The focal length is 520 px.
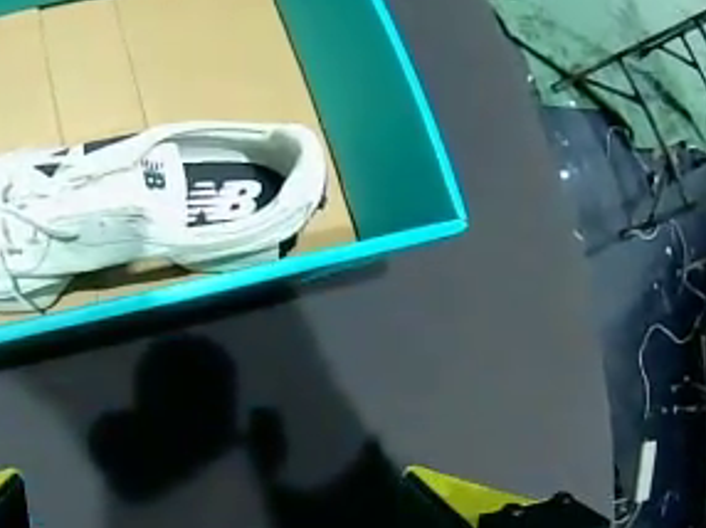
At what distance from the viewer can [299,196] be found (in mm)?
298

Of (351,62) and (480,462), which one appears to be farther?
(480,462)

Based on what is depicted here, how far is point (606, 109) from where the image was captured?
1861 mm

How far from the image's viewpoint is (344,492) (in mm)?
397

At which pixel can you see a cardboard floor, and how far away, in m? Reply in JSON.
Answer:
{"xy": [77, 57], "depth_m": 0.358}

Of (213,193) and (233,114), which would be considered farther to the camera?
(233,114)

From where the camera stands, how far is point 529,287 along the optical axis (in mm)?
508

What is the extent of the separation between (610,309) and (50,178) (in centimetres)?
180.1

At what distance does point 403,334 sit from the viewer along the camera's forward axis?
439mm

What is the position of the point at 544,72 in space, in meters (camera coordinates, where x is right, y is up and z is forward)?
(0.727, 0.679, 1.733)

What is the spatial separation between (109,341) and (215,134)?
6.60 inches

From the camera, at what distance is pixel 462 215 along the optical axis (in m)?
0.307

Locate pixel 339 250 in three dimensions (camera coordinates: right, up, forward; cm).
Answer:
(-0.7, 0.7, 27.0)

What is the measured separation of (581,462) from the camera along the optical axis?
51.5 centimetres

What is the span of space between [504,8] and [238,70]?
65.68 inches

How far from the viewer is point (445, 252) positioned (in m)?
0.470

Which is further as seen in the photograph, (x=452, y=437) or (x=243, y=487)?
(x=452, y=437)

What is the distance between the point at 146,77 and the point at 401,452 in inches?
14.69
